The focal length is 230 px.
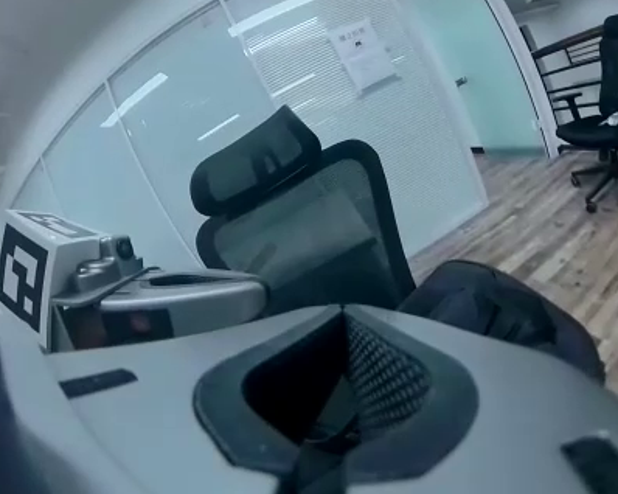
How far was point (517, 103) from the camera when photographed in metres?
1.363

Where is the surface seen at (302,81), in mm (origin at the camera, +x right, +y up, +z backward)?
(-73, 1044, -1264)

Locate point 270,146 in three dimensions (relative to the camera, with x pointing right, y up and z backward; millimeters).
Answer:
(-93, 226, -507)

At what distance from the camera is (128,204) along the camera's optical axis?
1579 millimetres

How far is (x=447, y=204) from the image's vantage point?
1.530 metres

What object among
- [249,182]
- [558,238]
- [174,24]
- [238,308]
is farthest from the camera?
[174,24]

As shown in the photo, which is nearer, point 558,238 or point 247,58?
point 558,238

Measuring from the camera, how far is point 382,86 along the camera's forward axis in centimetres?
125.4

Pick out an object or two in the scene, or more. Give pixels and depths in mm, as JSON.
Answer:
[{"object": "chair", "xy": [306, 221], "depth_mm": 578}]

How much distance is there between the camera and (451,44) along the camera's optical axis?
1.526 metres

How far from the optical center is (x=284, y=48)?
46.59 inches

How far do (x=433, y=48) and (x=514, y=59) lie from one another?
95.0 centimetres

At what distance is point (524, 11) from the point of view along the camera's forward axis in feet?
5.340

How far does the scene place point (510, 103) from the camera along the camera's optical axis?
1443 millimetres

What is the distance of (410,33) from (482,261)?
1.618m

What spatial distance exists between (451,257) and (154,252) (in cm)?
213.2

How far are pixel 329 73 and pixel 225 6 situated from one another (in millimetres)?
909

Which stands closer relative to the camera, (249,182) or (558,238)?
(249,182)
